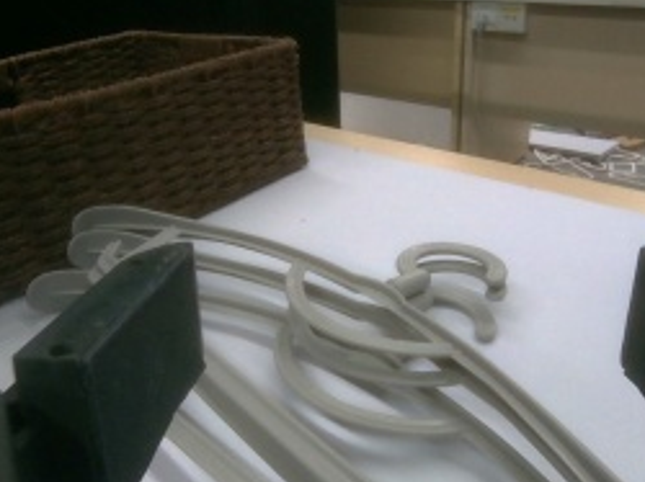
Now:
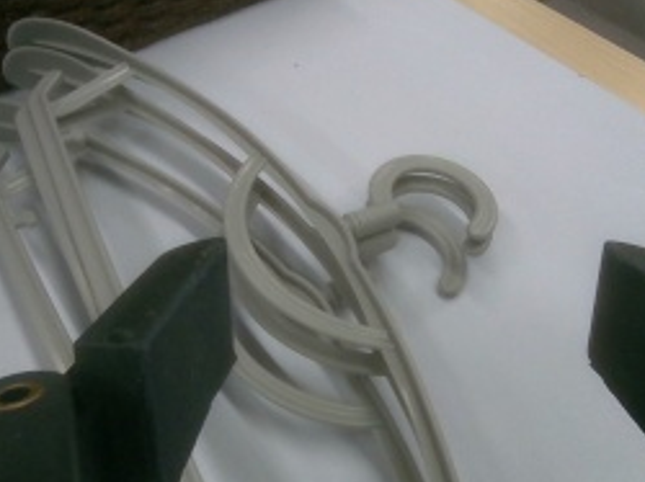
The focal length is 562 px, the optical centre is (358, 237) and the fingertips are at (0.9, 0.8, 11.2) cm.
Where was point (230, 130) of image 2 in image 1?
[269, 249]
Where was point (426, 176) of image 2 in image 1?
[439, 257]
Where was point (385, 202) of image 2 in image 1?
[414, 270]
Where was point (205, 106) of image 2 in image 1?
[243, 239]
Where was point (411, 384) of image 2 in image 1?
[492, 376]
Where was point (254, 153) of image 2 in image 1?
[295, 260]
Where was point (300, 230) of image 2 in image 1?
[353, 309]
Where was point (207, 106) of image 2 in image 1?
[245, 238]
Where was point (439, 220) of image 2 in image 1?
[460, 292]
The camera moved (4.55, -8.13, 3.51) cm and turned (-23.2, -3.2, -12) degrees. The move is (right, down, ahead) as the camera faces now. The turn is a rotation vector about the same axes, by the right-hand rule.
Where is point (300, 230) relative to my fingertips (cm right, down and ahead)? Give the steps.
Match in image 1: (353, 309)
Lens distortion: small
Without the rotation = (353, 309) rotated by (23.2, 3.2, 12) degrees = (394, 79)
Parallax in y = 79 - 230 = -151 px
Pixels from centre = 79 - 237 = -158 px
Depth = (focal length * move down - pixels from centre * move ahead) / parallax = (562 * (-8.13) - (-158) * 3.51) / (-151) = (-4569.06 - (-554.58)) / (-151) = -4014.48 / (-151) = 26.6 cm
Right of the camera = (x - centre x) * depth / focal length = (300 - 358) * 26.6 / 562 = -2.7 cm
Down from the camera = (y - centre y) * depth / focal length = (230 - 237) * 26.6 / 562 = -0.3 cm
Offset = (right, down, depth) - fingertips = (-2.7, -0.3, 26.6) - (0.9, 0.8, 11.2) = (-3.6, -1.1, 15.4) cm
Between the fingers? no
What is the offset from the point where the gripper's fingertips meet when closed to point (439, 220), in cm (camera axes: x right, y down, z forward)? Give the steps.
Match in image 1: (460, 292)
Lens distortion: small
Without the rotation = (460, 292) rotated by (23.2, 3.2, 12) degrees = (508, 85)
Parallax in y = 85 - 220 = -135 px
Pixels from centre = 85 - 237 = -152 px
Depth = (focal length * move down - pixels from centre * move ahead) / parallax = (562 * (-8.13) - (-152) * 3.51) / (-135) = (-4569.06 - (-533.52)) / (-135) = -4035.54 / (-135) = 29.9 cm
Right of the camera = (x - centre x) * depth / focal length = (439 - 358) * 29.9 / 562 = 4.3 cm
Down from the camera = (y - centre y) * depth / focal length = (220 - 237) * 29.9 / 562 = -0.9 cm
Offset = (right, down, depth) - fingertips = (4.3, -0.9, 29.9) - (0.9, 0.8, 11.2) = (3.4, -1.7, 18.7) cm
Between the fingers? no
